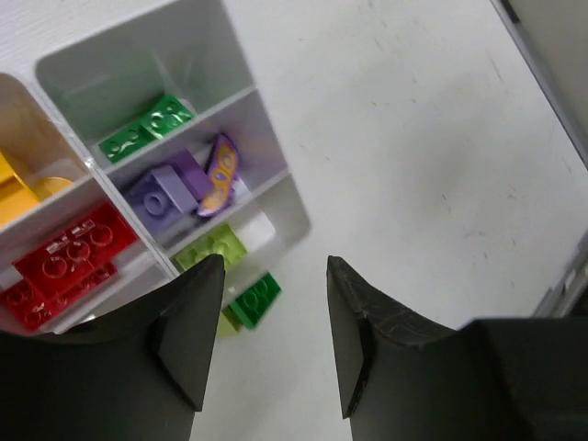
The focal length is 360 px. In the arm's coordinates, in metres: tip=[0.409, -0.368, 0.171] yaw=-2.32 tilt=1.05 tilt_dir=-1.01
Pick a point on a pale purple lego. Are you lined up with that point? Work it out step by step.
Pale purple lego: pixel (160, 197)
Spot straight below the gripper: (202, 263)
Offset right in the picture ≈ -0.040 m
Offset up in the picture ≈ 0.038 m
Picture right, in the arm's axes = (cos(yaw), sin(yaw)) = (cos(-2.32), sin(-2.32)) = (-0.681, -0.732)
Picture up, in the arm's axes = (-sin(yaw), cos(yaw)) = (0.732, -0.681)
Move = offset right * picture right + offset up * picture up = -0.040 * (-0.681, -0.732) + 0.038 * (0.732, -0.681) = (0.055, 0.003) m
Goal = tip + move = (0.409, -0.368) + (0.055, 0.003) = (0.464, -0.365) m
Distance to move = sqrt(0.055^2 + 0.003^2) = 0.055 m
Lined up (within 0.02 m)? 0.055 >= 0.02, so no
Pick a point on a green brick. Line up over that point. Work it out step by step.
Green brick: pixel (254, 303)
Spot straight below the gripper: (202, 263)
Offset right in the picture ≈ 0.032 m
Offset up in the picture ≈ -0.030 m
Picture right, in the arm's axes = (cos(yaw), sin(yaw)) = (cos(-2.32), sin(-2.32)) = (-0.681, -0.732)
Picture up, in the arm's axes = (-sin(yaw), cos(yaw)) = (0.732, -0.681)
Move = offset right * picture right + offset up * picture up = 0.032 * (-0.681, -0.732) + (-0.030) * (0.732, -0.681) = (-0.044, -0.003) m
Goal = tip + move = (0.409, -0.368) + (-0.044, -0.003) = (0.365, -0.371) m
Distance to move = sqrt((-0.044)^2 + (-0.003)^2) = 0.044 m
Lined up before the move (within 0.02 m)? 0.044 >= 0.02, so no
